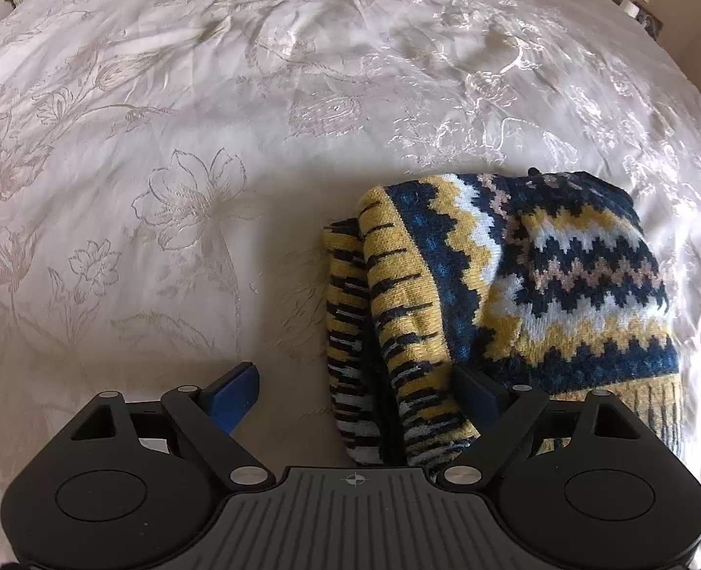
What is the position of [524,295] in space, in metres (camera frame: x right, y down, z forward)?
(0.078, 0.005, 0.149)

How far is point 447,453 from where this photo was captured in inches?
4.68

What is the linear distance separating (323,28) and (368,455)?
0.32m

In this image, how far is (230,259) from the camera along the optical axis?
0.16 meters

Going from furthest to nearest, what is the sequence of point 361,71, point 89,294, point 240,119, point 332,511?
point 361,71 → point 240,119 → point 89,294 → point 332,511

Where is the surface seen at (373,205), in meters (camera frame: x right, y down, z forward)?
(0.010, -0.034, 0.150)

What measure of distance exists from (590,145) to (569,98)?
7.1cm

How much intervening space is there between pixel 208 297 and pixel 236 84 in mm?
151

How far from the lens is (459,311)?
14.2cm

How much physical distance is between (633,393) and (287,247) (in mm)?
184

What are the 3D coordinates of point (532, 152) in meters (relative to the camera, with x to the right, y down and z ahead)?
(0.137, -0.100, 0.233)

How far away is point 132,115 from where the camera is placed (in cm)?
18.1

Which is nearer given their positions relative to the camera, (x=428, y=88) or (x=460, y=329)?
(x=460, y=329)

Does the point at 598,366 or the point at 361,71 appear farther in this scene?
the point at 361,71

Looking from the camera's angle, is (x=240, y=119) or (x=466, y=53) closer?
(x=240, y=119)

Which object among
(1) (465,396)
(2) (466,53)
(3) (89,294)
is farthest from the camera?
(2) (466,53)

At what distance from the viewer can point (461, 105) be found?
239 mm

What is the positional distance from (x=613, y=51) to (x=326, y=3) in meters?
0.59

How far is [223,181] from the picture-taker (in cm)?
17.2

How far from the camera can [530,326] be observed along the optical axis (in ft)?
0.47

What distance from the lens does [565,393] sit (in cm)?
13.5

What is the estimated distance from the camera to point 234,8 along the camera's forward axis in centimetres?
25.5

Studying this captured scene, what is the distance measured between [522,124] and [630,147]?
0.563 ft
